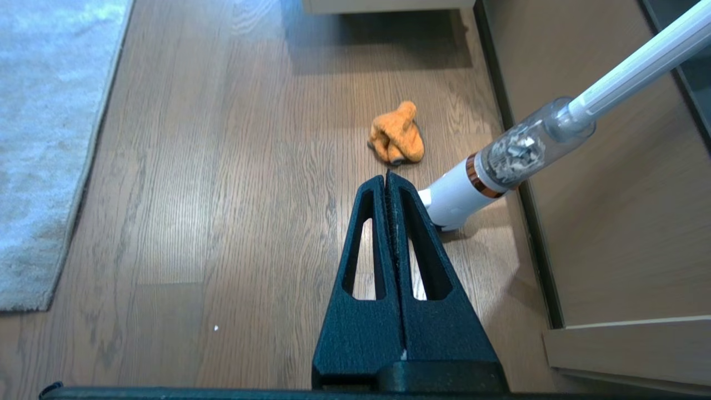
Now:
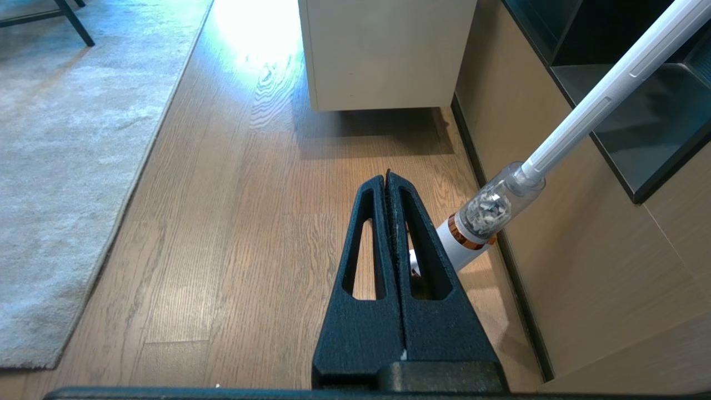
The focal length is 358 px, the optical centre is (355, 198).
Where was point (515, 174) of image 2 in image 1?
[559, 115]
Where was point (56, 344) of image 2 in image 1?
[44, 286]
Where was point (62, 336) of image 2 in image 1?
[50, 279]
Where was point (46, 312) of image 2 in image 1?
[28, 254]
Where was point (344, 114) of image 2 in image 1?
[344, 17]
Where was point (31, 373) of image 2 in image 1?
[25, 314]
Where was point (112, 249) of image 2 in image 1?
[89, 183]
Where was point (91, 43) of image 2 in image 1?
out of view
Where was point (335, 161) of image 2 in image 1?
[334, 77]
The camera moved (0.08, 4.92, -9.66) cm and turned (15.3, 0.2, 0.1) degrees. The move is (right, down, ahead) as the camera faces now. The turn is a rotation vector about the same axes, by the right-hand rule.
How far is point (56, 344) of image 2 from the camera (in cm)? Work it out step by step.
Match in image 1: (44, 286)
Lens distortion: small
Without the rotation = (44, 286) rotated by (-15.3, -0.2, -0.1) degrees = (7, 398)
Disparity in y = 398 - 344 = 54 px
Pixels from centre = 398 - 198 = 200 px
Depth = (focal length · move down - pixels from centre · move ahead) / disparity = (358 · 4.92 - 200 · (-9.66)) / 54 = (1761.36 - (-1932)) / 54 = 3693.36 / 54 = 68.4 cm
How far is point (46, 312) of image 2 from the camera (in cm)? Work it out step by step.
Match in image 1: (28, 254)
Lens distortion: small
Without the rotation = (28, 254) rotated by (-15.3, -0.2, -0.1) degrees = (-2, 360)
Disparity in x = -2 - 46 = -48 px
Pixels from centre = -2 - 355 = -357 px
Depth = (focal length · move right - pixels from centre · move ahead) / disparity = (358 · 0.08 - (-357) · (-9.66)) / (-48) = (28.64 - 3448.62) / (-48) = -3419.98 / (-48) = 71.2 cm
